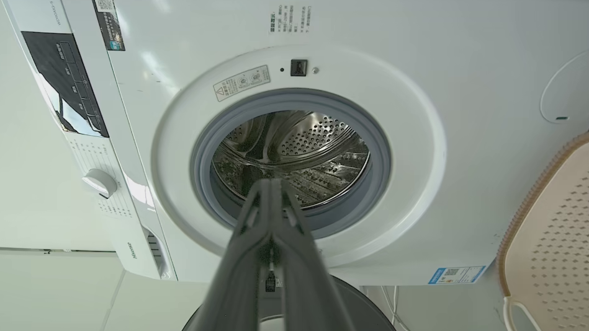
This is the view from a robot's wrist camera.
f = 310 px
As for pixel 531,300 and pixel 54,4, the farther away is pixel 531,300.
Pixel 94,269 and pixel 121,298 sit about 247 millimetres from each other.
Of pixel 581,266 and pixel 94,269, the one with the larger depth is pixel 94,269.
As for pixel 121,298 and pixel 403,114, the farther away is pixel 121,298.
As far as I can tell, pixel 200,112 is 447 millimetres from the camera.
